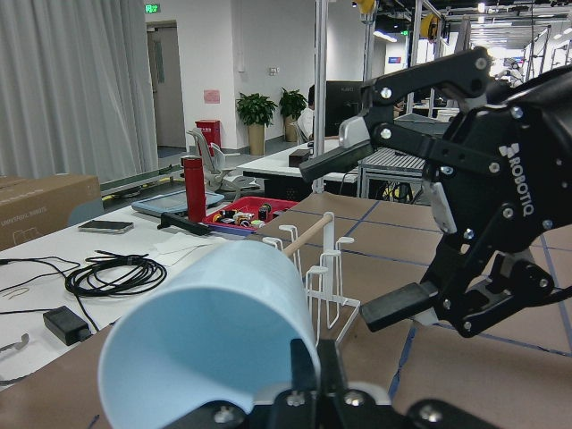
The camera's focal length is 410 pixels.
[request] What distance is the spot at pixel 82,231 from the camera at?
[reply] 1347 millimeters.
[request] In terms of distance to the camera, which is greater: the spot at pixel 491,374 or the spot at pixel 214,231?
[reply] The spot at pixel 214,231.
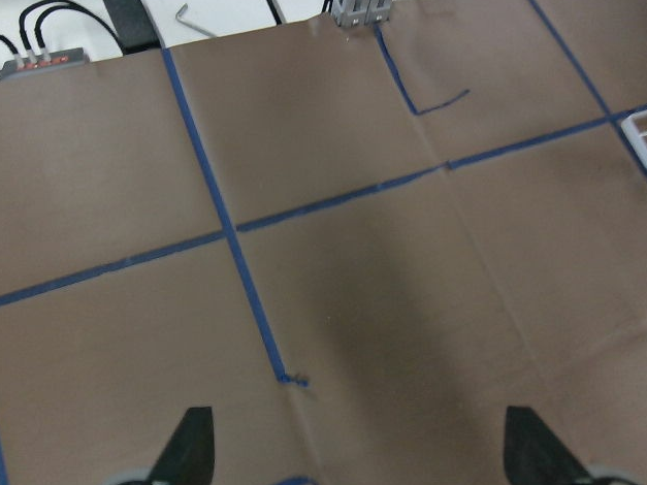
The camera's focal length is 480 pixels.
[request] What distance is the spot at pixel 555,362 from the camera at?
[reply] 464 millimeters.
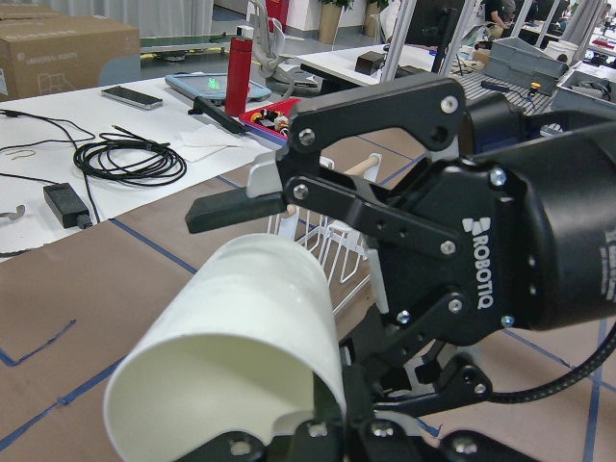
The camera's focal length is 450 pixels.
[request] What distance is the spot at pixel 414,300 from the camera at?
[reply] 177 millimeters.
